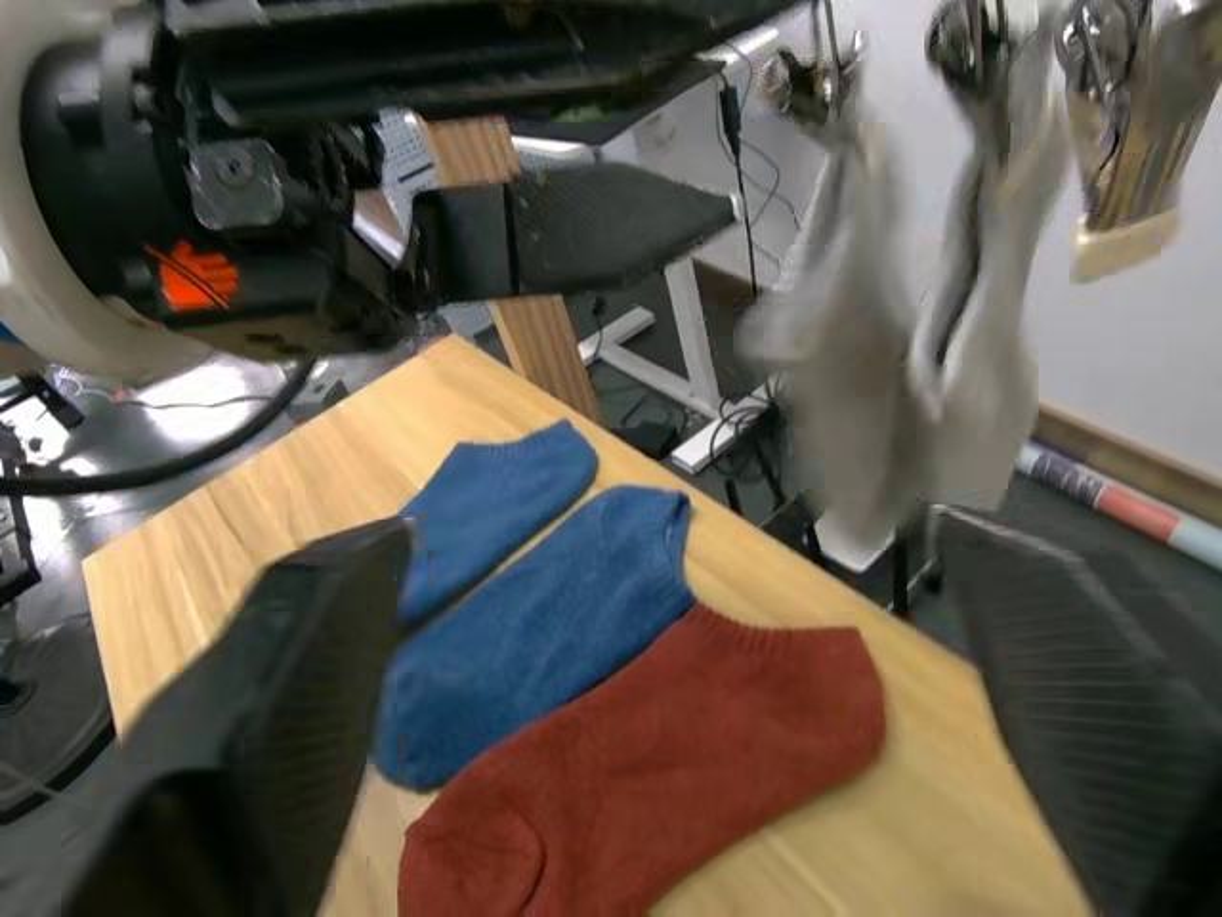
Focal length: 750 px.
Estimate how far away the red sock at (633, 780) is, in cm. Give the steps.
Actual size ≈ 8.1 cm
Opposite edges: (580, 697), (690, 869)
Apparent size = √((690 - 580)² + (869 - 697)²) = 204 px
Distance = focal length × actual size / apparent size = 750 × 8.1 / 204 = 29.8 cm
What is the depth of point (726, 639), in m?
0.331
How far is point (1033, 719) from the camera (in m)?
0.079
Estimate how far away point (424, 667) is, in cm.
34.4
